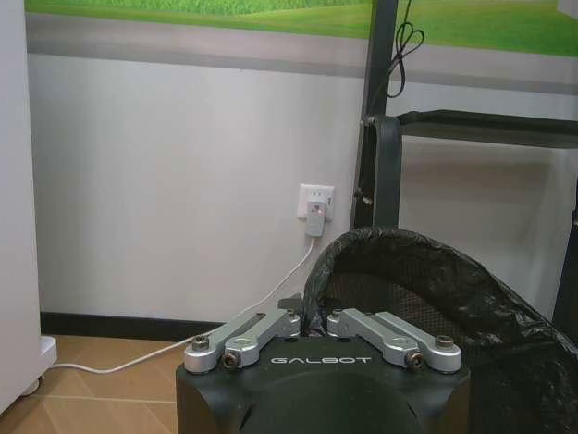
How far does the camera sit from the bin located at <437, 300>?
11.2 in.

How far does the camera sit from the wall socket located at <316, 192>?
34.9 in.

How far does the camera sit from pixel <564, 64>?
33.6 in.

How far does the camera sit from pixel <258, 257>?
36.2 in.

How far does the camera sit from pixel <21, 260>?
24.3 in.

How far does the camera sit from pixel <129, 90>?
33.4 in.

